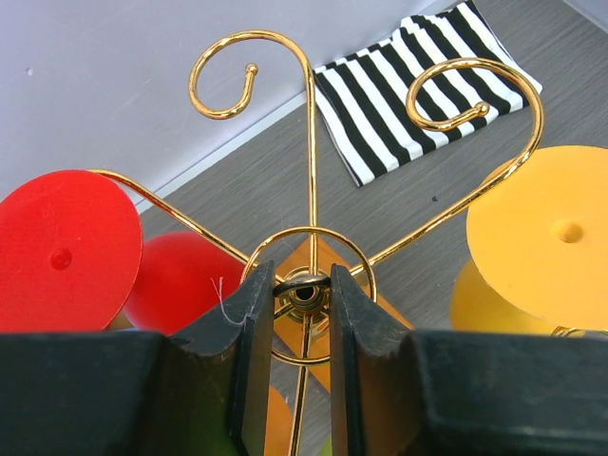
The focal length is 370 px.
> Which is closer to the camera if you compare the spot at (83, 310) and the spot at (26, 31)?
spot at (83, 310)
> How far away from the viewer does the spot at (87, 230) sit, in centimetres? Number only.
14.7
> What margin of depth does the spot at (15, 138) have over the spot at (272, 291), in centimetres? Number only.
23.7
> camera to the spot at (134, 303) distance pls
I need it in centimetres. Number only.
20.6
